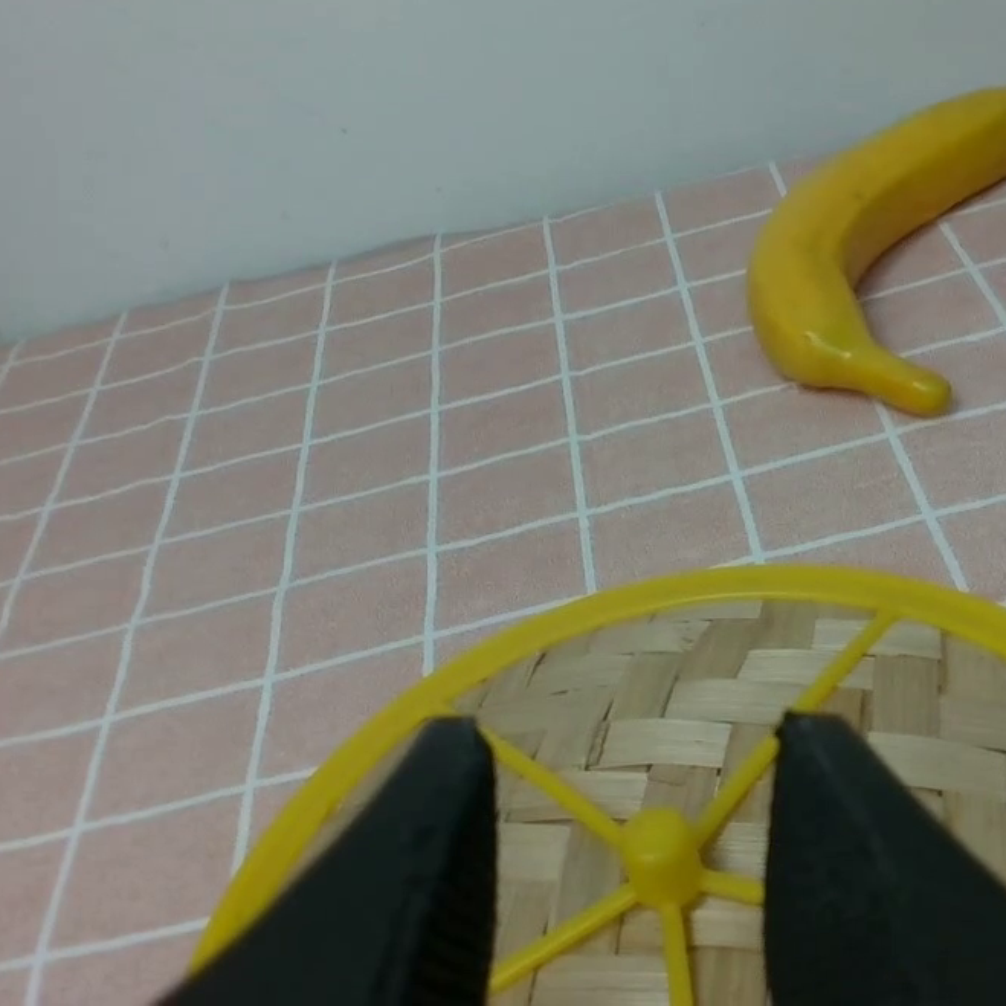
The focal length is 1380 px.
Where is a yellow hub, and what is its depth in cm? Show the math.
Pixel: (660, 840)
Opposite edges: (653, 808), (669, 906)
Size in pixels = √((669 − 653)² + (906 − 808)²) = 99 px
Actual size ≈ 1.8 cm
Depth = focal length × actual size / size in pixels = 1380 × 1.8 / 99 = 25.1 cm
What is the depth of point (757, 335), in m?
0.421
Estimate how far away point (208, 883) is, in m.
0.309
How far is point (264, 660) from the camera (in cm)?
36.5
